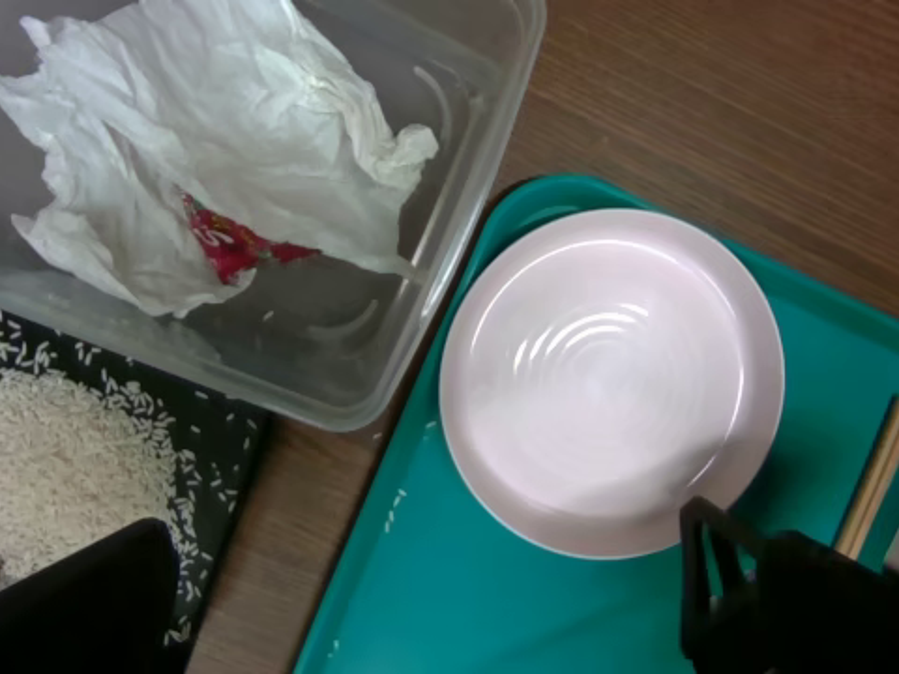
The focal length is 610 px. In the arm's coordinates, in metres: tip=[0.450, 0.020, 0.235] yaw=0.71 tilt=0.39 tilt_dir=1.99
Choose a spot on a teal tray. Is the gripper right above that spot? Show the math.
Teal tray: at (454, 600)
Spot straight below the gripper: (419, 368)
Gap right in the image: about 0.019 m
Gap up in the image: about -0.133 m
Image right, in the arm's axes = (cos(yaw), sin(yaw)) = (cos(0.71), sin(0.71)) = (0.758, 0.652)
Image up, in the arm's axes = (-sin(yaw), cos(yaw)) = (-0.652, 0.758)
Move = gap right * image right + gap up * image up = 0.019 * (0.758, 0.652) + (-0.133) * (-0.652, 0.758) = (0.101, -0.088) m
Goal = tip + move = (0.450, 0.020) + (0.101, -0.088) = (0.551, -0.068) m
Length of the move = sqrt(0.101^2 + (-0.088)^2) = 0.134 m
Lined up (within 0.02 m)? 0.134 >= 0.02, so no
